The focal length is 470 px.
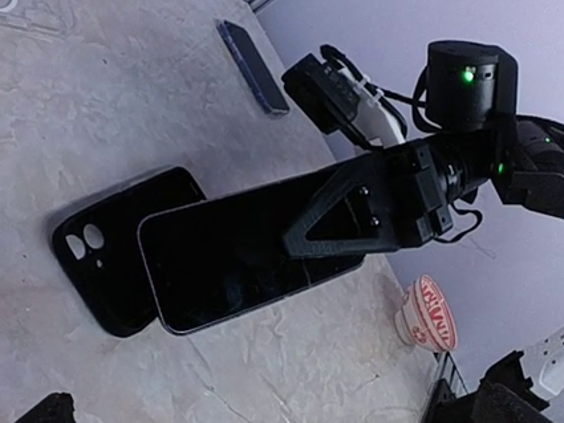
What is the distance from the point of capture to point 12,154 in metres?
0.239

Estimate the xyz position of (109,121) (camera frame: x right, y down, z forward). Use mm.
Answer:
(-128, -67, 329)

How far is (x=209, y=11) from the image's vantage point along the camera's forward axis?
1.993 feet

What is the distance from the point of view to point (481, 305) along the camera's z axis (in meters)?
0.749

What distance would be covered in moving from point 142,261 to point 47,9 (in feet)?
0.745

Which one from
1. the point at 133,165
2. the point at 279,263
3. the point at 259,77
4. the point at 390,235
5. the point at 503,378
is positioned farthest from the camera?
the point at 259,77

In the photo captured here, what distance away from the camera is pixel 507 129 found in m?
0.338

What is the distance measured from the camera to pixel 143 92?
38.4 centimetres

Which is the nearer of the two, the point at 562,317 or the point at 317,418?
the point at 317,418

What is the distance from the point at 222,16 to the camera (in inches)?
25.36

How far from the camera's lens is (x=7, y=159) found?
0.234 metres

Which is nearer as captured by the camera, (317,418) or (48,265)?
(48,265)

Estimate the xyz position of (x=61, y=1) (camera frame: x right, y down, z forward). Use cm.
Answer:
(-18.5, -17.5, 33.7)

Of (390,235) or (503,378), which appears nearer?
(390,235)

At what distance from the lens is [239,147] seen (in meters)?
0.484

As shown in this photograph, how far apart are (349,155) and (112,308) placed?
588 millimetres

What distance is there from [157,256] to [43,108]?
0.423 ft

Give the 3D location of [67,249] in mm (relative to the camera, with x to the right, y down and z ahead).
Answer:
(-119, 22, 242)

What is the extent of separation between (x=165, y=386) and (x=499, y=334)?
0.665m

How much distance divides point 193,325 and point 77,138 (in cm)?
14.7

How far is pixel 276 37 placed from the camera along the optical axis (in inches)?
34.01

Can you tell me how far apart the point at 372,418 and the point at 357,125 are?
0.982ft

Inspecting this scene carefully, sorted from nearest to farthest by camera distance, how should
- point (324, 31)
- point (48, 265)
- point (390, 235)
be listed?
point (48, 265) < point (390, 235) < point (324, 31)
